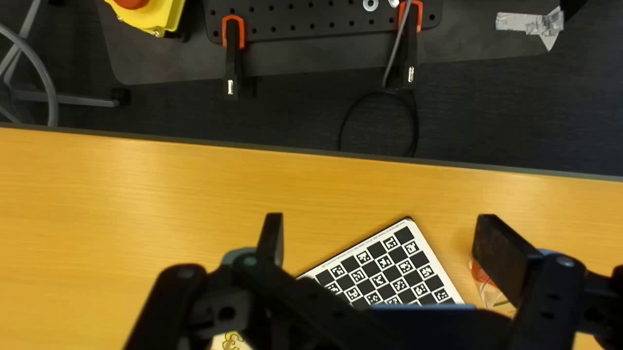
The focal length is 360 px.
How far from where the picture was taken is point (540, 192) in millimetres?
442

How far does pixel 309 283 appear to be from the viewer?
0.10 m

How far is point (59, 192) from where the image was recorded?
46.0 centimetres

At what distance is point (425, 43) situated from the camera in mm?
487

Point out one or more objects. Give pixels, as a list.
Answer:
- cup (493, 296)

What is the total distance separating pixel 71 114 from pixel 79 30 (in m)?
0.30

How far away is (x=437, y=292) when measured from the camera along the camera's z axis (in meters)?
0.47

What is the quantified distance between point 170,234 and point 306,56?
1.000 ft

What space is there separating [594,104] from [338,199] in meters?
1.25

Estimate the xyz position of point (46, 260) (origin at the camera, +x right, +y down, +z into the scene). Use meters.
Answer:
(-0.368, 0.115, 0.494)

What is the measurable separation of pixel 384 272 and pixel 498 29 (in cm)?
35.6

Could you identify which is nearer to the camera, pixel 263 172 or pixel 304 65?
pixel 263 172

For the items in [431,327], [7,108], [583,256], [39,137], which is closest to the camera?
[431,327]

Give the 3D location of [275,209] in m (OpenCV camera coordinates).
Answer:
(-0.049, 0.042, 0.460)

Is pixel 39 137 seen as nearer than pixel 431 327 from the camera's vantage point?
No

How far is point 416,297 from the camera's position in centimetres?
47.9

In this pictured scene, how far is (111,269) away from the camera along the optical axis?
0.50 meters

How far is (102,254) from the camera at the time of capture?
489 millimetres
